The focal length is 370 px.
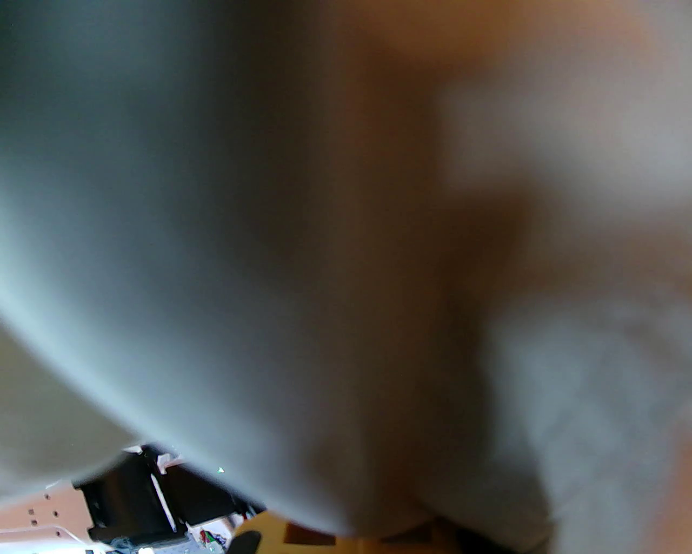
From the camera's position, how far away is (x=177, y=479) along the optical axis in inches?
10.29

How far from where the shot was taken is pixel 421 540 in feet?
0.19

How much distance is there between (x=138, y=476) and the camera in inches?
9.11

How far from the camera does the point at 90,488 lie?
201 mm

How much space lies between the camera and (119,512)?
0.20 metres

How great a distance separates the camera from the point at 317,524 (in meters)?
0.07
